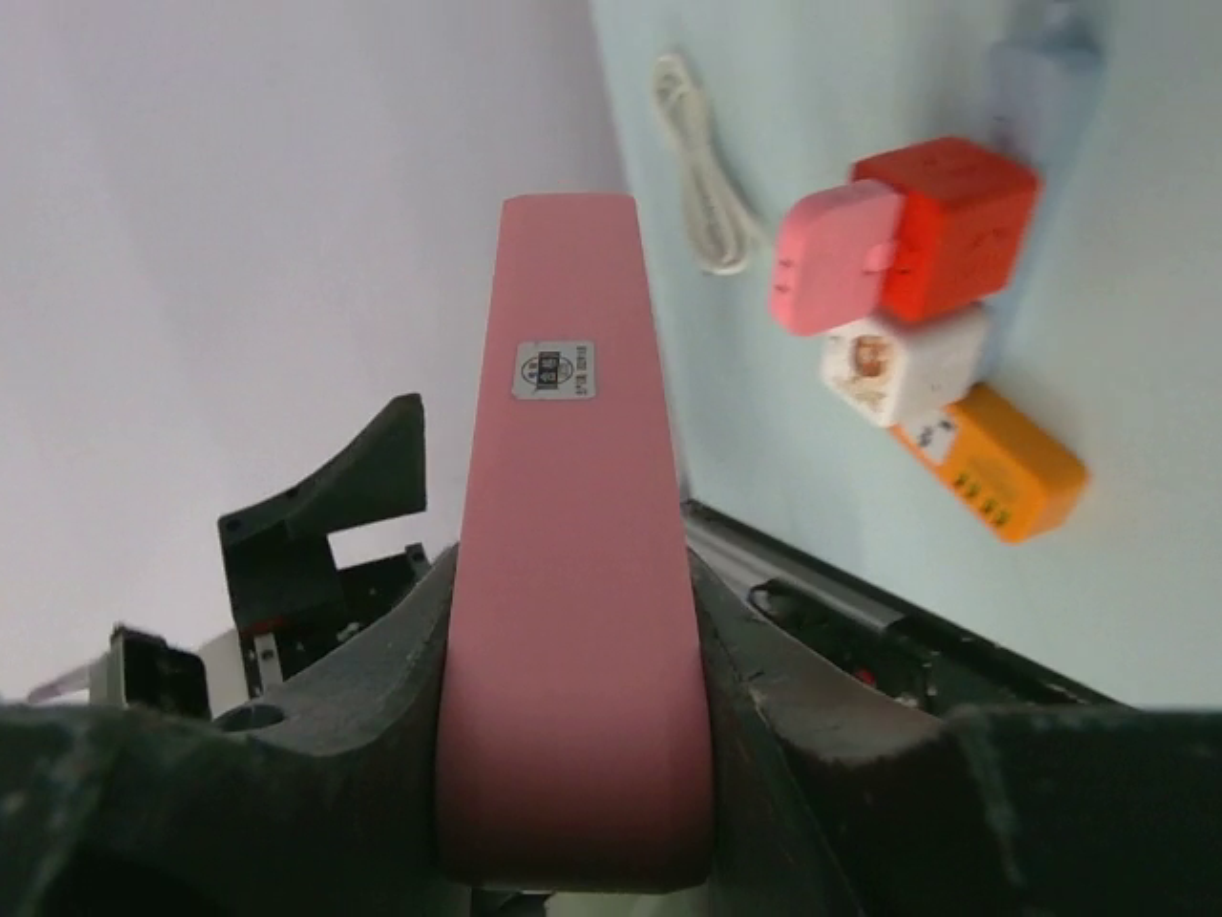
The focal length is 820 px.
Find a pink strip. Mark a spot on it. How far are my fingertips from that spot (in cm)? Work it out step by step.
Where the fingertips would meet: at (576, 556), depth ~ 14.9 cm
Pink strip: at (575, 753), depth ~ 9.2 cm
Ahead = object depth - fingertip depth = 9.2 - 14.9 = -5.7 cm
Right of the fingertips ~ 0.0 cm
Down from the fingertips ~ 1.5 cm
Straight-line distance = sqrt(ahead**2 + right**2 + down**2) = sqrt((-5.7)**2 + 0.0**2 + 1.5**2) = 5.9 cm
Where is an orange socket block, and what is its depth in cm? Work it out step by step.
Pixel: (969, 190)
Edges: (935, 139), (975, 299)
Size in the image = sqrt((975 - 935)**2 + (299 - 139)**2) = 165 px
Physical size ~ 7.7 cm
Distance from the camera = focal length * physical size / size in the image = 820 * 7.7 / 165 = 38.3 cm
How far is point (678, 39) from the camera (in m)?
0.632
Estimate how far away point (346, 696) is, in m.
0.083
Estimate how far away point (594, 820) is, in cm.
9.0
